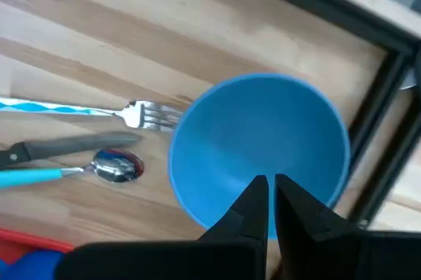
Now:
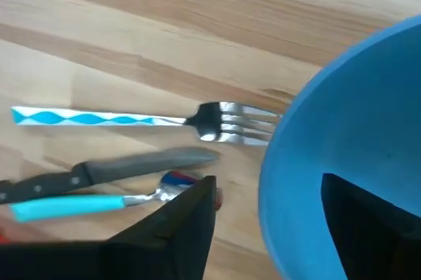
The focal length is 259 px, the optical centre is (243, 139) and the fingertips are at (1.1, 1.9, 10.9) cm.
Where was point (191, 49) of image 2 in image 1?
[123, 62]
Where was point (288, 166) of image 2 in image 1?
[189, 145]
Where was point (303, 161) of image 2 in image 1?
[199, 142]
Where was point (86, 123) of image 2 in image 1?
[27, 110]
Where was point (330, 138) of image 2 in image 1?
[217, 129]
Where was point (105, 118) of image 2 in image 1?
[47, 108]
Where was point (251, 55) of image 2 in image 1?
[167, 72]
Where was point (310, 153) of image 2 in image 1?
[202, 138]
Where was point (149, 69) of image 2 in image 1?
[87, 73]
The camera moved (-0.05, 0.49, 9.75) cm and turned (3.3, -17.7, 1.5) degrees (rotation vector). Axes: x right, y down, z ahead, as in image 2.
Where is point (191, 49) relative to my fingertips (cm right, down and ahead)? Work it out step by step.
Same point in image 1: (123, 62)
Lens distortion: small
Without the rotation = (123, 62) rotated by (-3.3, 17.7, -1.5) degrees = (210, 86)
Disparity in y = 86 − 49 = 37 px
Pixels from centre = 86 − 139 = -53 px
Depth = (focal length × move down − pixels from centre × move ahead) ÷ disparity = (259 × 0.49 − (-53) × 9.75) ÷ 37 = (126.91 − (-516.75)) ÷ 37 = 643.66 ÷ 37 = 17.4 cm
Right of the camera = (x − centre x) × depth ÷ focal length = (191 − 243) × 17.4 ÷ 259 = -3.5 cm
Down from the camera = (y − centre y) × depth ÷ focal length = (49 − 139) × 17.4 ÷ 259 = -6.0 cm
Offset = (right, down, depth) − fingertips = (-3.5, -6.0, 17.4) − (1.1, 1.9, 10.9) = (-4.6, -7.9, 6.5) cm
Between the fingers? no
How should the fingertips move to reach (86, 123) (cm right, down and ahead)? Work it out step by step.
Same point in image 1: (27, 110)
Lens distortion: small
Without the rotation = (27, 110) rotated by (-3.3, 17.7, -1.5) degrees = (138, 133)
Disparity in x = 138 − 86 = 52 px
Pixels from centre = 138 − 243 = -105 px
Depth = (focal length × move right − pixels from centre × move ahead) ÷ disparity = (259 × (-0.05) − (-105) × 9.75) ÷ 52 = (-12.95 − (-1023.75)) ÷ 52 = 1010.8 ÷ 52 = 19.4 cm
Right of the camera = (x − centre x) × depth ÷ focal length = (86 − 243) × 19.4 ÷ 259 = -11.8 cm
Down from the camera = (y − centre y) × depth ÷ focal length = (123 − 139) × 19.4 ÷ 259 = -1.2 cm
Offset = (right, down, depth) − fingertips = (-11.8, -1.2, 19.4) − (1.1, 1.9, 10.9) = (-12.9, -3.1, 8.5) cm
Between the fingers? no
